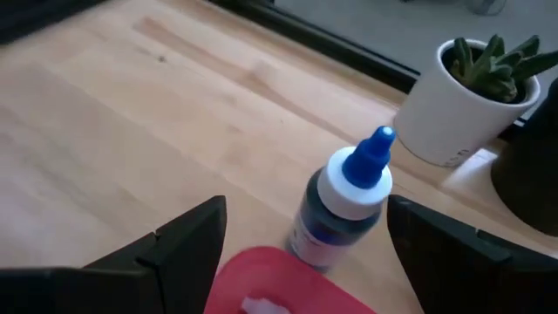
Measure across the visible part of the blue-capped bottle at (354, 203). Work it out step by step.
Actual size ≈ 3.2 cm
Edge pixels: (320, 169), (374, 223)
Size in the image = √((374 - 320)² + (223 - 169)²) = 76 px
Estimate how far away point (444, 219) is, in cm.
8.2
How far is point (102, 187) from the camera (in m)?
0.192
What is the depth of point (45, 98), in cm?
22.8
